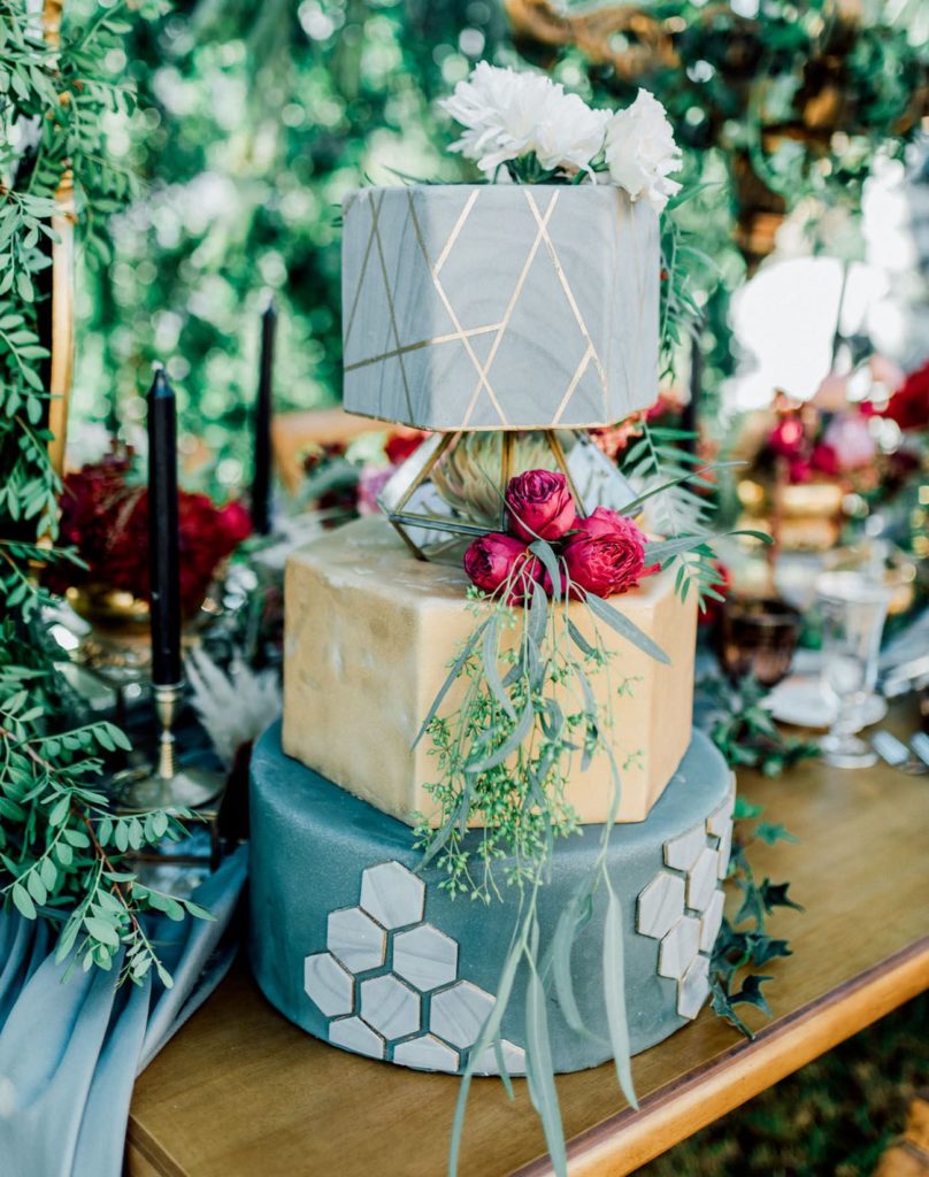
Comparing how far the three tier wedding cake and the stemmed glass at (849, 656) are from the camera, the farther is the stemmed glass.
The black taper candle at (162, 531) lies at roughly 1124 mm from the camera.
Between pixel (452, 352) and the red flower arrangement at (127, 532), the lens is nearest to pixel (452, 352).
